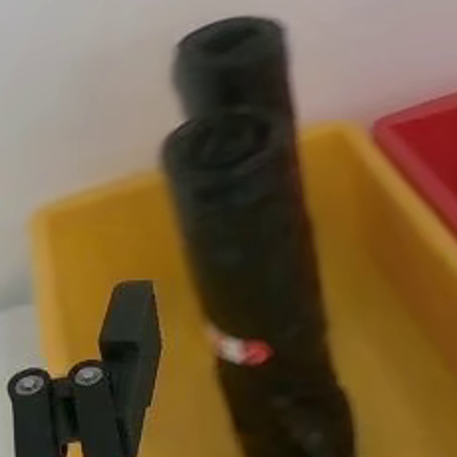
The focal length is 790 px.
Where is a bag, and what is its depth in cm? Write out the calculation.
Pixel: (259, 303)
Opposite edges: (202, 305), (319, 280)
Span in pixels = √((319 - 202)² + (305 - 280)²) = 120 px
Actual span ≈ 4.2 cm
Distance from the camera = focal length × actual span / span in pixels = 790 × 4.2 / 120 = 27.6 cm
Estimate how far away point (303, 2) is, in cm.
41.1
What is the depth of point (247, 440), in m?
0.30
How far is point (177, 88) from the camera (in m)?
0.32
